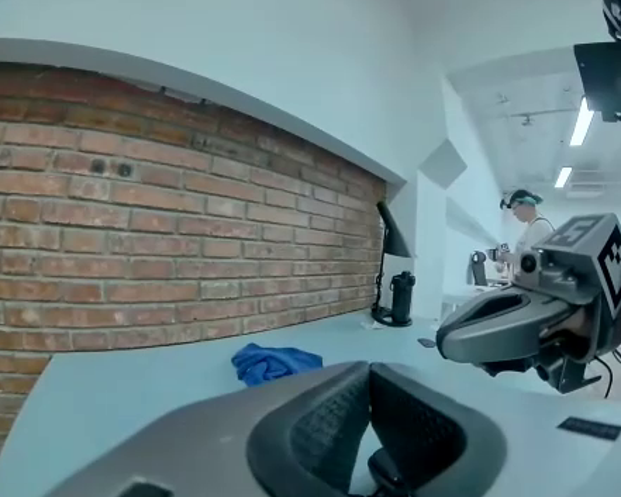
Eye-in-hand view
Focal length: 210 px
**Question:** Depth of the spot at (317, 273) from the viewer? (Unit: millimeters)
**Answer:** approx. 837 millimeters

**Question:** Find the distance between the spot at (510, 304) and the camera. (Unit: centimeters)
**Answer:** approx. 13.1 centimeters

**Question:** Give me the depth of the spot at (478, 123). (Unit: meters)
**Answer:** approx. 2.111 meters

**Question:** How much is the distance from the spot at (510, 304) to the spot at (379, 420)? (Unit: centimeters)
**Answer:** approx. 15.4 centimeters

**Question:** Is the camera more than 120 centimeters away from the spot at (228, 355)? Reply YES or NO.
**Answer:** NO

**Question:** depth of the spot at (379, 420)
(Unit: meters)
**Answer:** approx. 0.085 meters

